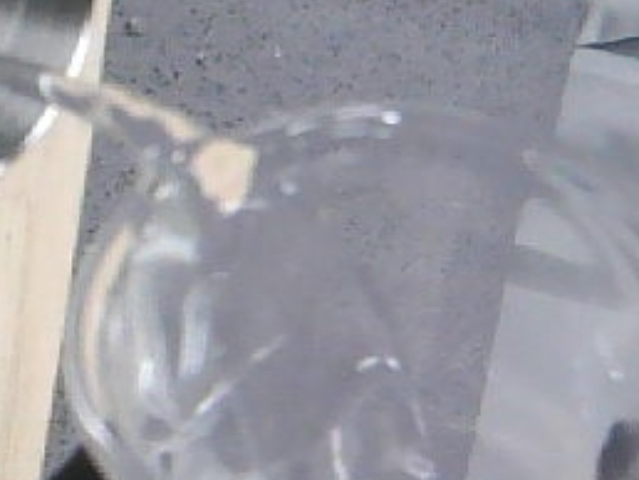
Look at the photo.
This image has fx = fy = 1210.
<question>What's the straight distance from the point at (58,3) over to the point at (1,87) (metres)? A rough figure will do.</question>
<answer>Estimated: 0.01 metres.</answer>
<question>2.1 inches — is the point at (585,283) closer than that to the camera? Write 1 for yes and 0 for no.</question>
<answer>0</answer>
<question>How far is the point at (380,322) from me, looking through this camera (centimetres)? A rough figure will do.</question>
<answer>Maybe 13 centimetres.</answer>
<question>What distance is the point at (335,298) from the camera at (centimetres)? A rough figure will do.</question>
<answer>Maybe 12 centimetres.</answer>
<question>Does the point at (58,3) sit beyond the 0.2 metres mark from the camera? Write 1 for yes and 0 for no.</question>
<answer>0</answer>
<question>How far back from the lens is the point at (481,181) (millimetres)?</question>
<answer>121 millimetres, roughly.</answer>
